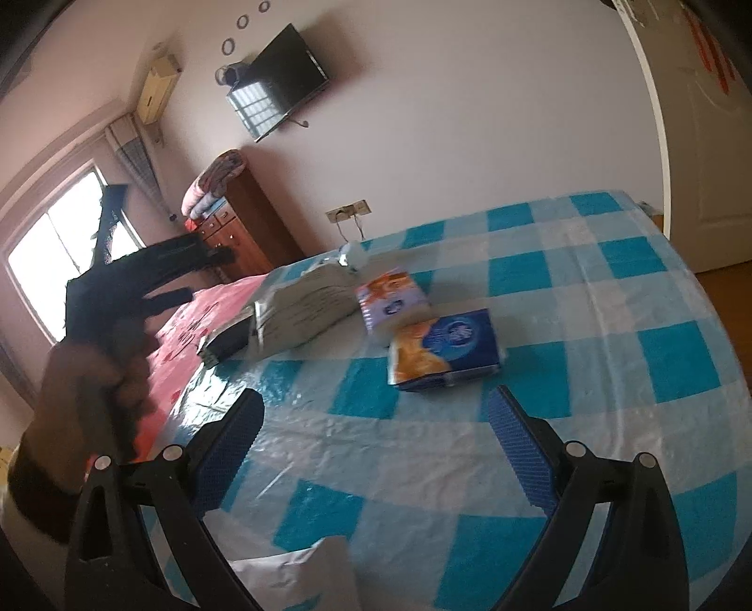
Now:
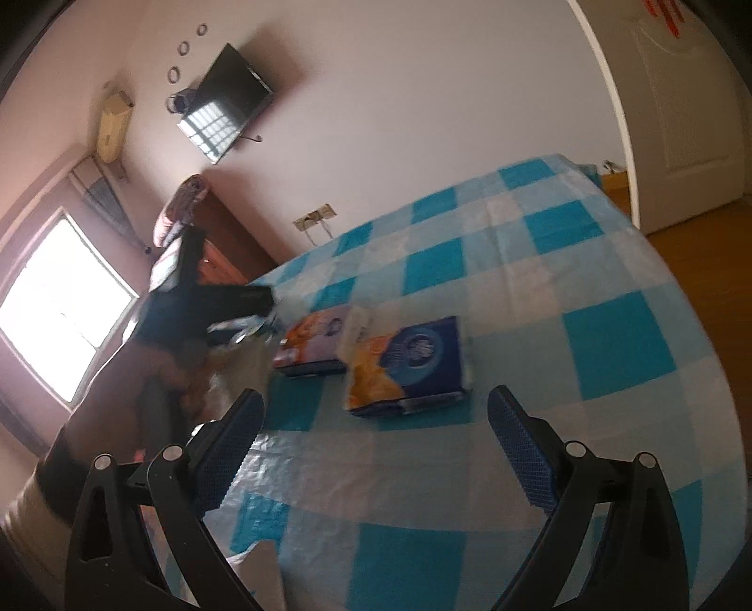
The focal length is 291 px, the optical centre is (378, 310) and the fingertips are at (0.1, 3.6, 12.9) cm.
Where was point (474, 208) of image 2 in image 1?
[552, 227]
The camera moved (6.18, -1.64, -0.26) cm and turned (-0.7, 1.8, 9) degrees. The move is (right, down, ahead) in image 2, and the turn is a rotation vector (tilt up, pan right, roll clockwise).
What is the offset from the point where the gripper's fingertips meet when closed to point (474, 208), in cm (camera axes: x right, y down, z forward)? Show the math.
In image 1: (552, 227)
Lens distortion: too large to triangulate
Depth by eye ≈ 26.1 cm
Right of the camera ≈ 9.4 cm
Down from the camera ≈ -10.0 cm
Offset = (right, down, depth) - fingertips = (9.4, -10.0, 26.1) - (0.1, 3.6, 12.9) = (9.3, -13.6, 13.2) cm
Would closing now pinch that exact spot? no
